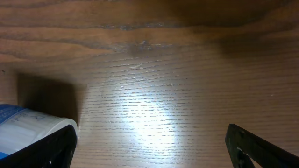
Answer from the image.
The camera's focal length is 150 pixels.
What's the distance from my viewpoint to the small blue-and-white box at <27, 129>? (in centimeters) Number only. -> 13.6
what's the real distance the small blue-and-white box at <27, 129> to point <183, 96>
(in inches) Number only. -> 6.0
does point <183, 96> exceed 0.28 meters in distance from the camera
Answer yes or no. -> No.
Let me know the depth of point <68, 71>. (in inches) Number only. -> 6.6
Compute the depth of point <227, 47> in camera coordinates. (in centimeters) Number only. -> 14.1
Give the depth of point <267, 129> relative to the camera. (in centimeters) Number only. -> 16.2
